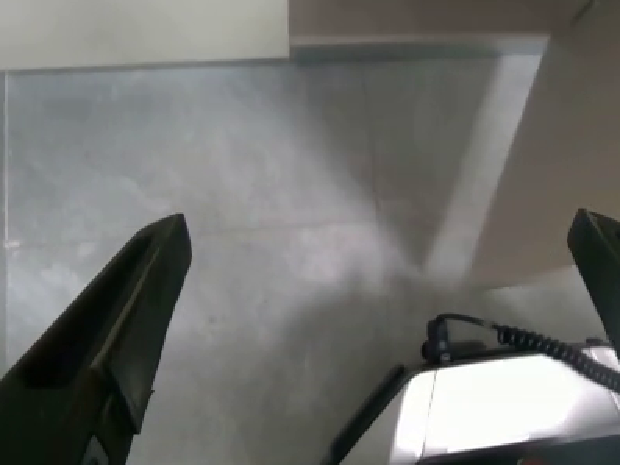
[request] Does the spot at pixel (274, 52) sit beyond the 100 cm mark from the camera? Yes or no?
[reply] no
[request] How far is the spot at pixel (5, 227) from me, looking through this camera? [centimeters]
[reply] 74.8
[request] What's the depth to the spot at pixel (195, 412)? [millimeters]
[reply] 727
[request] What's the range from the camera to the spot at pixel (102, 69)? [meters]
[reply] 0.788
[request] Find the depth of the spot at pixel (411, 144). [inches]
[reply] 31.3
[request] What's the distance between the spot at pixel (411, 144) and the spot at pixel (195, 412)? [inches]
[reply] 20.2
